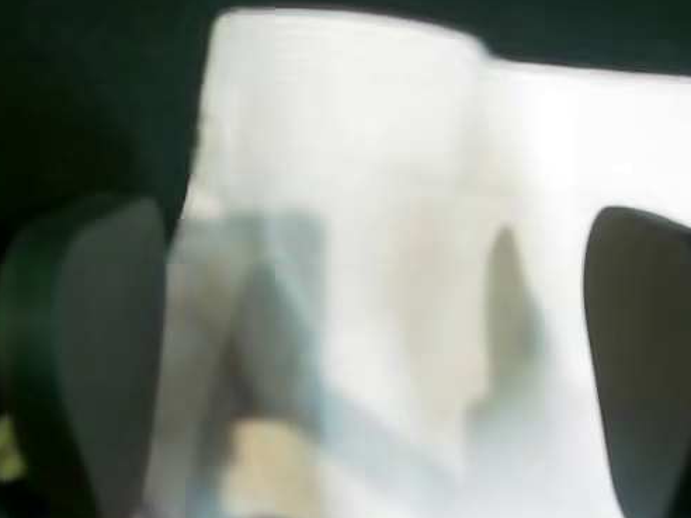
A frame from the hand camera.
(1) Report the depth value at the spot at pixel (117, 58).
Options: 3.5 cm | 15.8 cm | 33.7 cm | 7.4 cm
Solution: 15.8 cm
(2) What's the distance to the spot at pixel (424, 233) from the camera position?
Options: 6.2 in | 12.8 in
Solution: 6.2 in
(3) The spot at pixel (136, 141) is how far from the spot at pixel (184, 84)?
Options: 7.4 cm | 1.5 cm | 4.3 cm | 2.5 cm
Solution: 1.5 cm
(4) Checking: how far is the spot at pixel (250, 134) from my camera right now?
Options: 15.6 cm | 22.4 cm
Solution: 15.6 cm
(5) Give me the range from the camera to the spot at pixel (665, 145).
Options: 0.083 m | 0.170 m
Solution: 0.170 m
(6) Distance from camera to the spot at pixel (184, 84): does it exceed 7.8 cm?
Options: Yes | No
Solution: Yes
